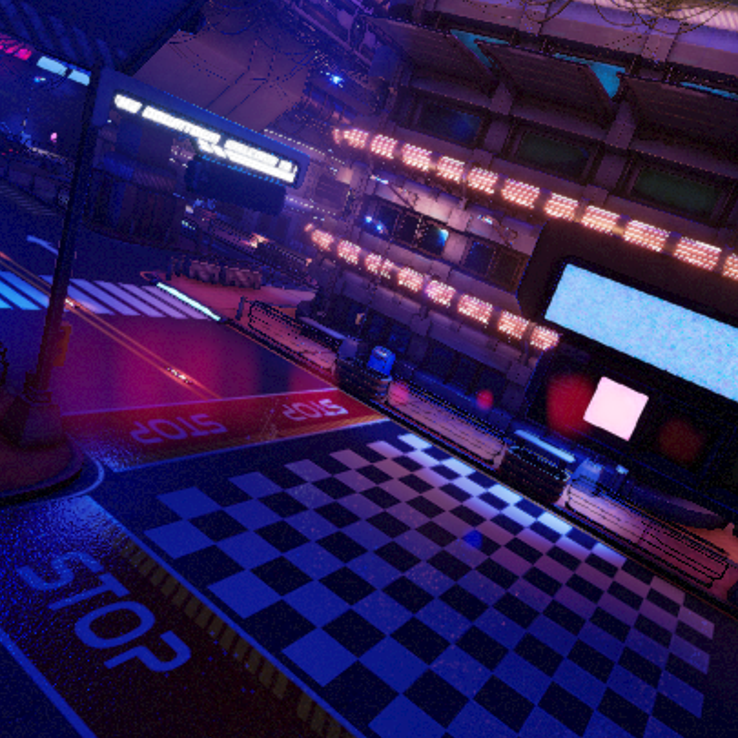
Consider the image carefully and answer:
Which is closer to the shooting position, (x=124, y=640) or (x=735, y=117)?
(x=124, y=640)

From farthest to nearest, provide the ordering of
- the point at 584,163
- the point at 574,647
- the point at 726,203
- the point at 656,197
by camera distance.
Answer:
the point at 584,163, the point at 656,197, the point at 726,203, the point at 574,647

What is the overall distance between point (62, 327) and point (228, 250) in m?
33.2

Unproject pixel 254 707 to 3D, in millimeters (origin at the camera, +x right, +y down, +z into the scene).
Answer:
(-1569, 4787, 8286)

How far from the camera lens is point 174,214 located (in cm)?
3824

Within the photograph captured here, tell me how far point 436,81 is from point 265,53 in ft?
47.5

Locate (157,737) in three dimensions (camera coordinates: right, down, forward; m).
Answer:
(-2.60, 4.64, 7.55)

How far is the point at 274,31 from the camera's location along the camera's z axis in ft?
114

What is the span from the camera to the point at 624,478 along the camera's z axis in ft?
66.6

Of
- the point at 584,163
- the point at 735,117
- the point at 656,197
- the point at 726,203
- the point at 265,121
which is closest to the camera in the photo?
the point at 735,117

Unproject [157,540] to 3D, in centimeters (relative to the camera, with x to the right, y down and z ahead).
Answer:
(-379, 318, 1121)

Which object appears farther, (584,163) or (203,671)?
(584,163)

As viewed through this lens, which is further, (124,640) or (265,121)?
(265,121)

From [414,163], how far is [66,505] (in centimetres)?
1871

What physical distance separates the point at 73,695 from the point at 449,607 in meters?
6.69

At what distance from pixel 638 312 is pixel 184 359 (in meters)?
18.0

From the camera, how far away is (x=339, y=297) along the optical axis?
1124 inches

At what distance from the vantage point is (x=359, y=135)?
26085 millimetres

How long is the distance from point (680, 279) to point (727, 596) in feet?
51.5

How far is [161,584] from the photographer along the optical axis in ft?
33.3

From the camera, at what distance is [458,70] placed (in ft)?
76.3

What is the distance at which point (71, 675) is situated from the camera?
26.6ft

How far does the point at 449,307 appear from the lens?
24301mm
